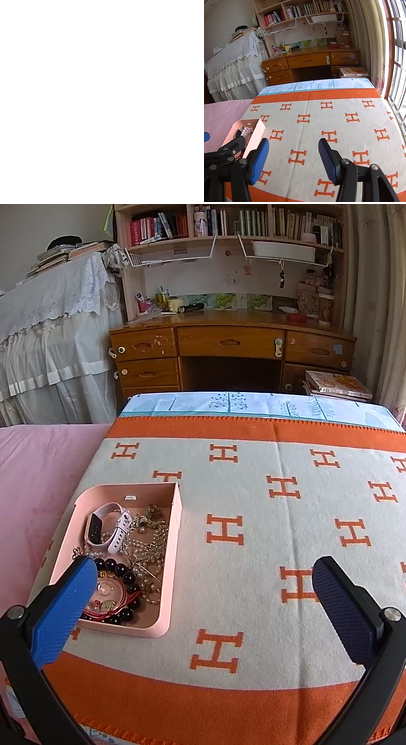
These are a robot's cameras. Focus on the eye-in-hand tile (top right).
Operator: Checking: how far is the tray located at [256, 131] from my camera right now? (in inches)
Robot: ~12.5 inches
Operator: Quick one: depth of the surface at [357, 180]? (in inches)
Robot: ~2.4 inches
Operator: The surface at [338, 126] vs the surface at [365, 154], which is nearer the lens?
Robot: the surface at [365, 154]
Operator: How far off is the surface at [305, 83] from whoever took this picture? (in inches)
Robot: ~24.0 inches
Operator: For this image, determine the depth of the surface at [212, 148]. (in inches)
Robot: ~18.0 inches
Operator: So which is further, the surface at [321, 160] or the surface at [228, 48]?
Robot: the surface at [228, 48]
